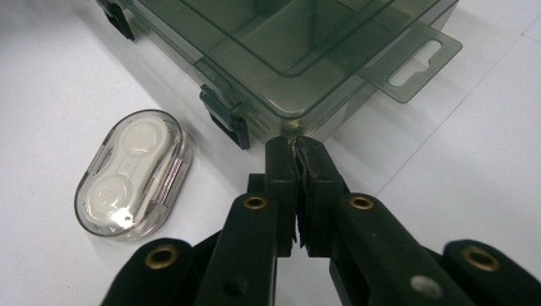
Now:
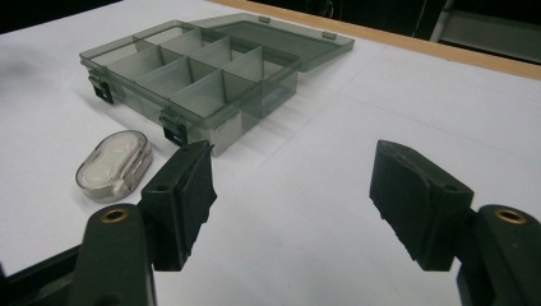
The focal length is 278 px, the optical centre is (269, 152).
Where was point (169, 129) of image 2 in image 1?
[217, 118]
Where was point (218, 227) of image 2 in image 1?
out of view
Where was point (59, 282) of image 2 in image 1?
on the gripper
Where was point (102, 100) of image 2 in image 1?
[117, 29]
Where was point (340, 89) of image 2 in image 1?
[530, 27]
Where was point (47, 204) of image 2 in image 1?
[50, 223]
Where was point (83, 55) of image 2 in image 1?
out of view
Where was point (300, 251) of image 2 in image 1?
out of view
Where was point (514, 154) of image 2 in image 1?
out of view
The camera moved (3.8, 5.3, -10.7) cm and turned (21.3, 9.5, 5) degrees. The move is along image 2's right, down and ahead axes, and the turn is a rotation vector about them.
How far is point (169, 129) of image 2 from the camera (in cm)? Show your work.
Same point in image 1: (217, 118)
Lens distortion: small
Without the rotation = (217, 118) rotated by (-21.3, -9.5, -5) degrees = (166, 231)
Shift in y = 231 − 129 = 102 px
Pixels from centre = 231 − 152 = 79 px
Depth = (focal length × move down − pixels from centre × move ahead) ÷ shift = (278 × 5.3 − 79 × (-10.7)) ÷ 102 = (1473.4 − (-845.3)) ÷ 102 = 2318.7 ÷ 102 = 22.7 cm
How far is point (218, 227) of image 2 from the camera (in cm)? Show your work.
Same point in image 1: out of view, so can't triangulate
Estimated depth ≈ 18.7 cm
